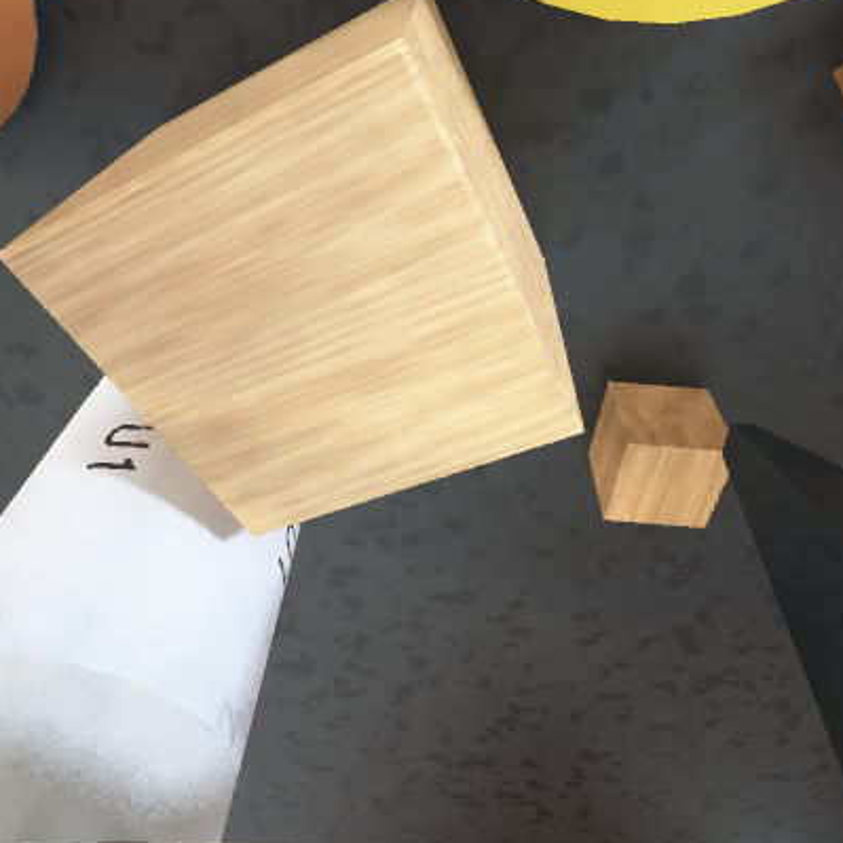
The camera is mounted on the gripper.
**In order to align with the bottle, should the arm translate left or right?**
left

**What's the distance from the claw tips to the block @ (x=658, y=455) (millimetres)?**
86 millimetres

**Which direction, left or right, aligns the end effector with the point at (x=474, y=9)?**
right

**Which direction and how far sideways to align the fingertips with the block @ (x=317, y=277) (millimetres)?**
4 millimetres to the left

**hmm, the point at (x=827, y=320)... left of my hand or right?**
right

**would 36 millimetres of forward travel leave the gripper short of the point at (x=827, y=320)
Answer yes or no.**
yes

**Along the gripper's axis, how far is the block @ (x=317, y=277) ahead of the jaws (millimetres)?**
5 millimetres

